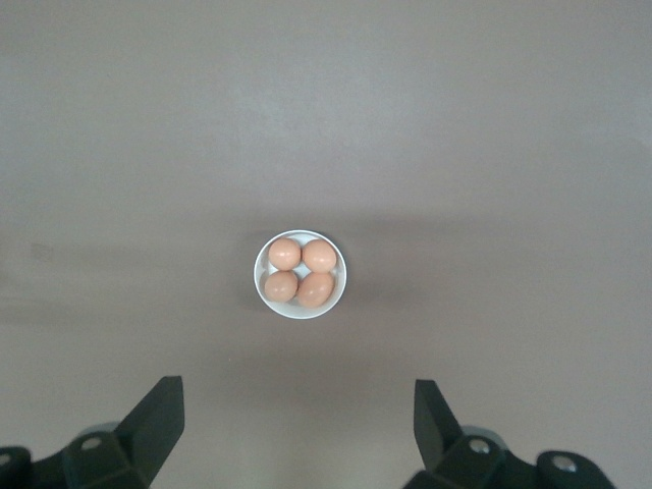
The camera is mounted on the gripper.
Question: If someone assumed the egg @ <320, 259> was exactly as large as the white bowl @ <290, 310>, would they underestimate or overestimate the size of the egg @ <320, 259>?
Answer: overestimate

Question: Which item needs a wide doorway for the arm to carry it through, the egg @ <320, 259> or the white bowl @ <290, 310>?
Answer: the white bowl

